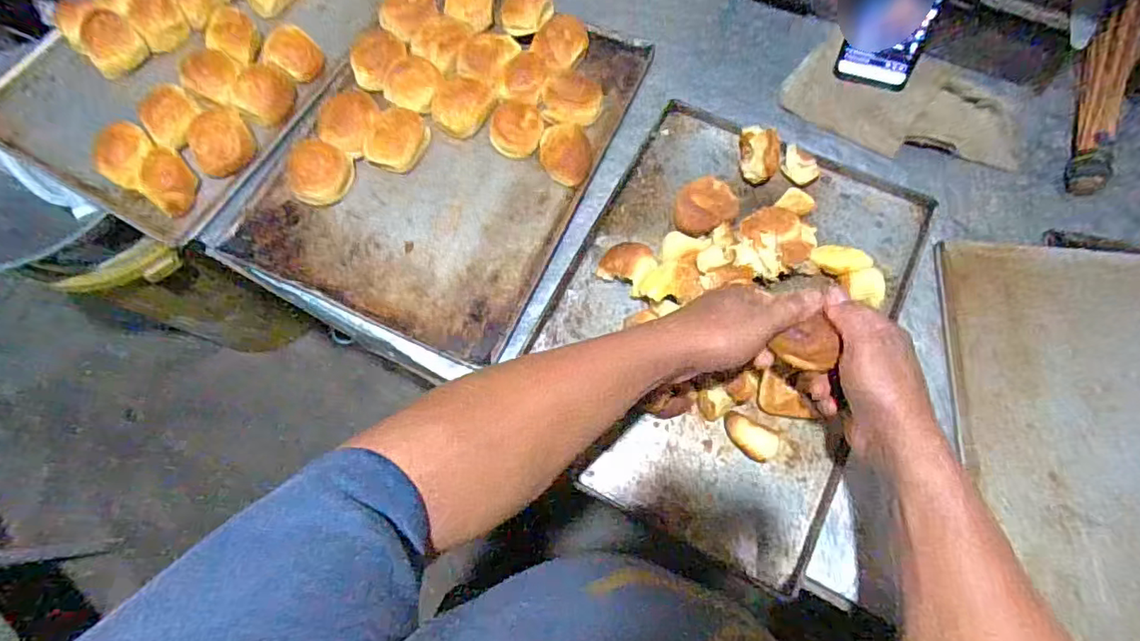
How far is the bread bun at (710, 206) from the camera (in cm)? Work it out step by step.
Endpoints: (673, 207), (739, 207)
Physical size: about 7.0 cm
Size in pixels = 739 - 673 = 66 px
Focal length: about 570 px
Distance from the camera = focal length * physical size / size in pixels = 570 * 7.0 / 66 = 60.5 cm
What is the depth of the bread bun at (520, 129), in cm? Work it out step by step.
Endpoints: (516, 100), (516, 159)
Physical size: about 6.6 cm
Size in pixels = 159 - 100 = 59 px
Distance from the camera = focal length * physical size / size in pixels = 570 * 6.6 / 59 = 63.8 cm
